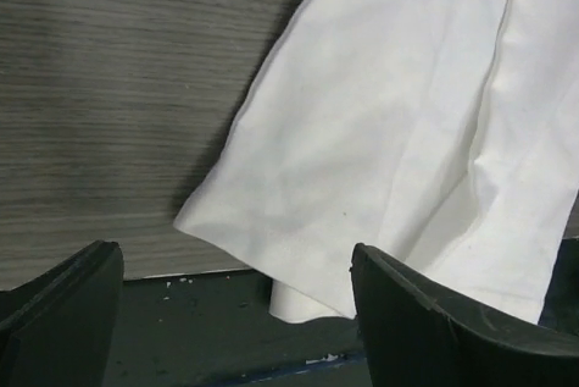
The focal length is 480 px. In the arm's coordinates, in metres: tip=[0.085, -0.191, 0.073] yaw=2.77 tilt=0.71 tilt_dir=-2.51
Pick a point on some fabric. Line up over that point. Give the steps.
Fabric: pixel (422, 116)
Going straight down, the gripper lands at: (181, 212)
Error right in the image ≈ 0.127 m
Error up in the image ≈ 0.033 m
Image right, in the arm's axes = (cos(yaw), sin(yaw)) = (cos(2.77), sin(2.77)) = (-0.932, 0.363)
Image up, in the arm's axes = (-sin(yaw), cos(yaw)) = (-0.363, -0.932)
Move = error right × image right + error up × image up = 0.127 × (-0.932, 0.363) + 0.033 × (-0.363, -0.932) = (-0.130, 0.015) m
Target = tip + move = (0.085, -0.191) + (-0.130, 0.015) = (-0.045, -0.176) m
Distance to move = √((-0.130)² + 0.015²) = 0.131 m
Lined up already (within 0.02 m)? 0.131 ≥ 0.02, so no
